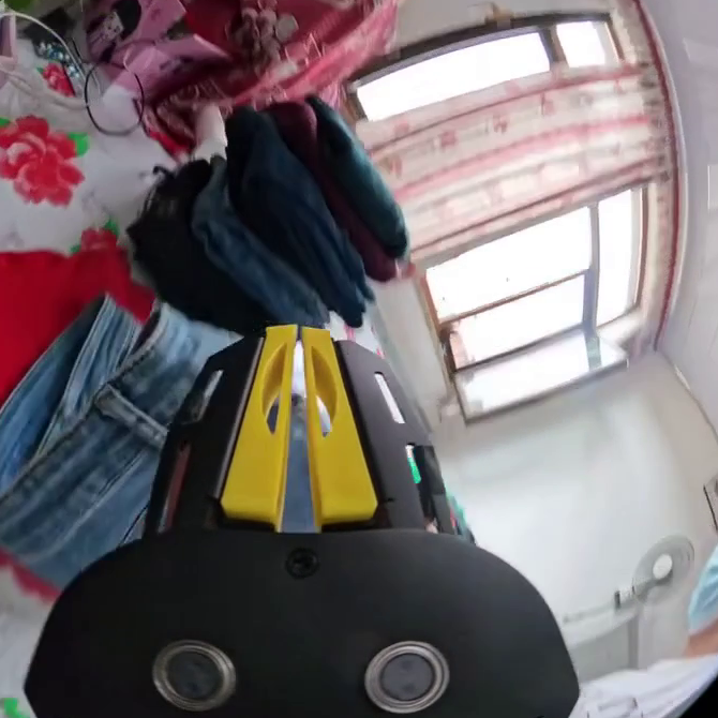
How far is the spot at pixel [89, 119] located from the spot at pixel [504, 232], in feet?
Answer: 6.5 feet
Next, the distance between the spot at pixel [350, 435] and the spot at pixel [495, 487]. Measure in feet.
Answer: 9.3 feet
Could you estimate how much farther the spot at pixel [522, 555] is from the camera than the spot at pixel [504, 232], in feet?
Answer: 1.1 feet
Is the spot at pixel [548, 454] located more distant from the camera compared to the spot at pixel [89, 119]?
Answer: yes
Give the 3D distance separating the spot at pixel [548, 454] and the spot at pixel [522, 555]. Measure in feet.
Answer: 2.8 feet
Does the spot at pixel [378, 455] lie farther from the camera than the spot at pixel [495, 487]?
Answer: no
the camera and the spot at pixel [350, 435] more than 0.2 feet apart?
Answer: yes
